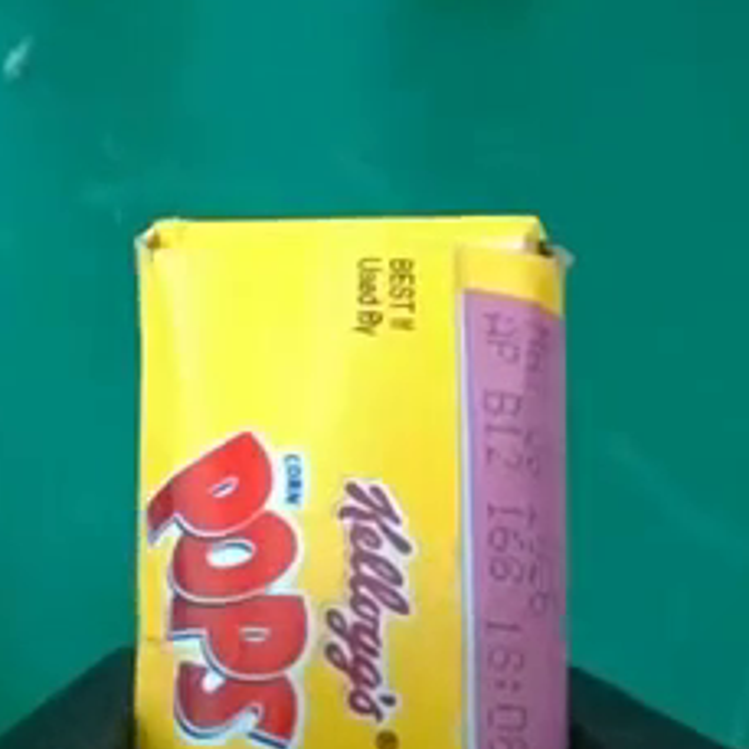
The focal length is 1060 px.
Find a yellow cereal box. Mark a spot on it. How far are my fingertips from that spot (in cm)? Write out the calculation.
Where the fingertips would meet: pixel (333, 692), depth: about 11.0 cm
Yellow cereal box: pixel (351, 403), depth: about 8.5 cm
Ahead = object depth - fingertip depth = 8.5 - 11.0 = -2.5 cm
Right of the fingertips: about -0.1 cm
Down from the fingertips: about -2.7 cm
Distance = sqrt(ahead^2 + right^2 + down^2) = sqrt((-2.5)^2 + (-0.1)^2 + (-2.7)^2) = 3.7 cm
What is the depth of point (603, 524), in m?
0.213
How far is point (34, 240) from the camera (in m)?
0.230
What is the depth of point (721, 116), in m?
0.234
